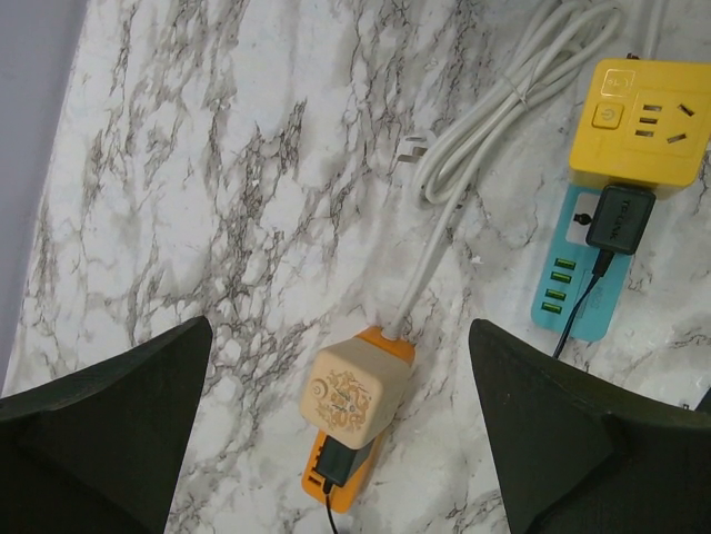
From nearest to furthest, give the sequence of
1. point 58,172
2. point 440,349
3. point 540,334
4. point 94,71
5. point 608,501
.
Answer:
point 608,501 < point 540,334 < point 440,349 < point 94,71 < point 58,172

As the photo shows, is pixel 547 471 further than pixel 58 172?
No

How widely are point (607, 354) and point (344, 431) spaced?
19.6 cm

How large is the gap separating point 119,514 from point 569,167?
0.807 ft

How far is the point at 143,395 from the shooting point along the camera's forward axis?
0.102 meters

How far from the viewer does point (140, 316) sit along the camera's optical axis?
1.648 feet

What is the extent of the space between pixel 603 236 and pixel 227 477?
0.432m

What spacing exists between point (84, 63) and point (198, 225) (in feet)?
0.850

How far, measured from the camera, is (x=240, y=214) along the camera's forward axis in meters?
0.435

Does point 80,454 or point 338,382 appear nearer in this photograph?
point 80,454

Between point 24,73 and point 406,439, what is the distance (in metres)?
0.578

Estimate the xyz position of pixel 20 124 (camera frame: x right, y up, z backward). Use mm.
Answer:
(-404, 177, -513)

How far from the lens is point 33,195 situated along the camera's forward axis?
56.2cm

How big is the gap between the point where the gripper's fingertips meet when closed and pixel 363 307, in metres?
0.239

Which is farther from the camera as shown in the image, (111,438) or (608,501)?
(111,438)

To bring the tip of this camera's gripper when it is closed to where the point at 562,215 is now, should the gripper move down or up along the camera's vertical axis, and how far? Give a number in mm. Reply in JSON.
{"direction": "up", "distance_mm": 57}

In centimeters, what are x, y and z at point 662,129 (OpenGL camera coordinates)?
(15.2, 7.1, -21.5)

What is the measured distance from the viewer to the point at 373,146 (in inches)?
14.70

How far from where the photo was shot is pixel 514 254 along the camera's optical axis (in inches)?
13.13

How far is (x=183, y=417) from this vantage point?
125 millimetres

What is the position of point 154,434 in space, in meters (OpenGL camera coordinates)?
(-0.051, -0.041, -0.108)

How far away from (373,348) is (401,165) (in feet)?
0.503

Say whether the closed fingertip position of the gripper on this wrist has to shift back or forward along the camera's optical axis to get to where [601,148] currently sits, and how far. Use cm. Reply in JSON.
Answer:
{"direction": "forward", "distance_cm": 7.8}

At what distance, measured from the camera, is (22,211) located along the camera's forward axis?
0.559m

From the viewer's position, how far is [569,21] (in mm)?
287

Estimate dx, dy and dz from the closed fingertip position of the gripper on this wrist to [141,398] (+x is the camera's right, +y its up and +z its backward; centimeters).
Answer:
(-4.4, -1.1, 4.8)

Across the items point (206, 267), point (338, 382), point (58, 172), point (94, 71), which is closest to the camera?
point (338, 382)
